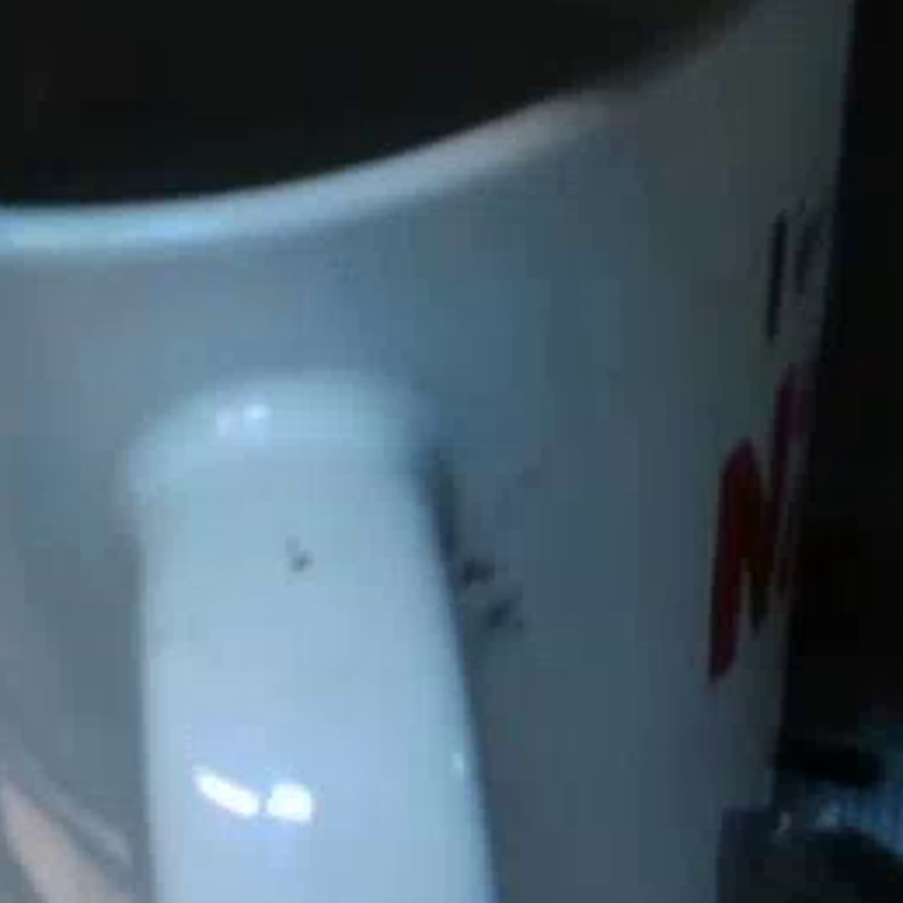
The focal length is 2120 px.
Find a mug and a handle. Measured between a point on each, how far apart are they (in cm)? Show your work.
Mug: pixel (242, 580), depth ≈ 10.6 cm
Handle: pixel (325, 901), depth ≈ 9.6 cm
Gap across the image ≈ 1.5 cm
Depth gap = 10.6 - 9.6 = 1.0 cm
Straight-line distance = √(gap across the image² + depth gap²) = √(1.5² + 1.0²) = 1.8 cm
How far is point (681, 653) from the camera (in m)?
0.147
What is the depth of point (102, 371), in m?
0.115
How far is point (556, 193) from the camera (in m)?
0.115
